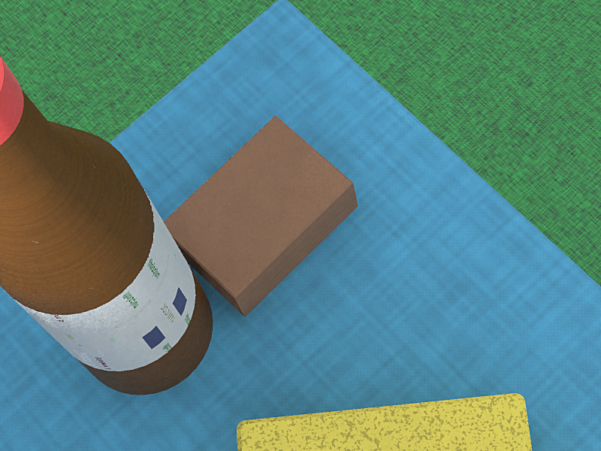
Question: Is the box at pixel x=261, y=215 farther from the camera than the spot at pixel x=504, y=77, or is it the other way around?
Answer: spot at pixel x=504, y=77

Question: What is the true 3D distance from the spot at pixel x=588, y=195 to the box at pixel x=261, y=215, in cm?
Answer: 82.7

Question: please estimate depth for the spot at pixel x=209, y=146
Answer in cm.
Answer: 59.1

